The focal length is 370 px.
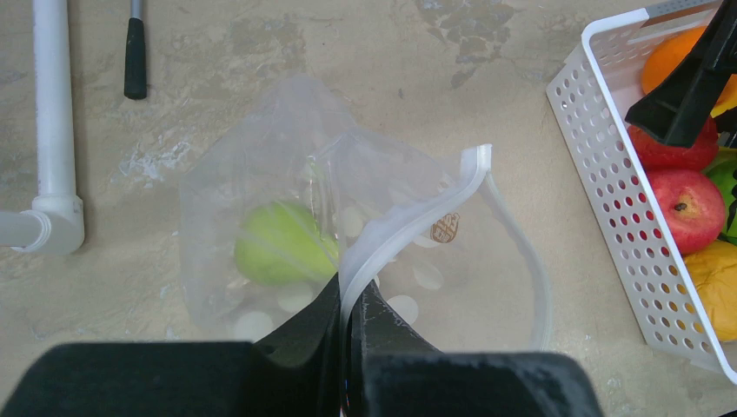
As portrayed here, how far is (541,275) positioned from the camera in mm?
348

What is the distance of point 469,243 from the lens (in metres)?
0.348

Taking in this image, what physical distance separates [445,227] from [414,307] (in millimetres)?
79

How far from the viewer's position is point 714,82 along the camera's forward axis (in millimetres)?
243

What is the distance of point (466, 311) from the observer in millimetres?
338

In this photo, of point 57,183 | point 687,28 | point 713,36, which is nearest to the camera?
point 713,36

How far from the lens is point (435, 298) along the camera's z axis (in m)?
0.338

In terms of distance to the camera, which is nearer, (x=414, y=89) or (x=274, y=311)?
(x=274, y=311)

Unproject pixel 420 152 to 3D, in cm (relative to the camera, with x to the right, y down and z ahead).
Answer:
(4.4, -5.8, 36.2)

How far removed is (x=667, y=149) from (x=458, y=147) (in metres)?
0.177

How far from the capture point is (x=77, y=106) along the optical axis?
1.162 ft

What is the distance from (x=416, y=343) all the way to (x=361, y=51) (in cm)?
35.6

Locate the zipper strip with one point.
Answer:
[408, 208]

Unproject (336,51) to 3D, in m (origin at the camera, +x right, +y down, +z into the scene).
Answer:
(-0.038, -0.162, 0.377)

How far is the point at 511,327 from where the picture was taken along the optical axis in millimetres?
337

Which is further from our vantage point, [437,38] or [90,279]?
[437,38]

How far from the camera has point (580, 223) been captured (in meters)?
0.359

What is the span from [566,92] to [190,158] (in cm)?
35.4

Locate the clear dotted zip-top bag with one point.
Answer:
[261, 217]
